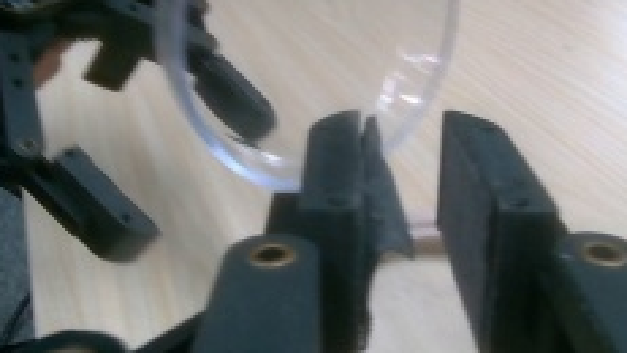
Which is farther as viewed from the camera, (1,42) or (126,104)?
(126,104)

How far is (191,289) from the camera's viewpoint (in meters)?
0.264

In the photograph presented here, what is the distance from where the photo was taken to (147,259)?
0.275 metres

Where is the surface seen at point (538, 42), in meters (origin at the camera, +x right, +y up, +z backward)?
(0.185, 0.110, -0.466)

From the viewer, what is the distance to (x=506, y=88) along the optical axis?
40.6 cm

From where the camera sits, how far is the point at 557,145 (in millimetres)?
358

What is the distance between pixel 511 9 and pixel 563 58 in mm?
93

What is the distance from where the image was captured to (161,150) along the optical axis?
334 millimetres

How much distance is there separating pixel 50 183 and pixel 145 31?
81mm

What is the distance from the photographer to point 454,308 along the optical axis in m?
0.261

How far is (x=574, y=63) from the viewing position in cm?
43.9

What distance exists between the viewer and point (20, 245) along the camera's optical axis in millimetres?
1122

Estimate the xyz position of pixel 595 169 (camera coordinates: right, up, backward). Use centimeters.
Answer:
(16.7, 0.4, -34.0)

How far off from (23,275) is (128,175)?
0.872 m

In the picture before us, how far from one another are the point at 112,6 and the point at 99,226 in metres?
0.093

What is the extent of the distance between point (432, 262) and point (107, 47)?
17.3 centimetres

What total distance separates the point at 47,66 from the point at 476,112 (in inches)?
10.09

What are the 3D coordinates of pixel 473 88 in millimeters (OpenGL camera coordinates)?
(113, 62, -404)

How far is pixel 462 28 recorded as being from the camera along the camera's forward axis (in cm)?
47.8
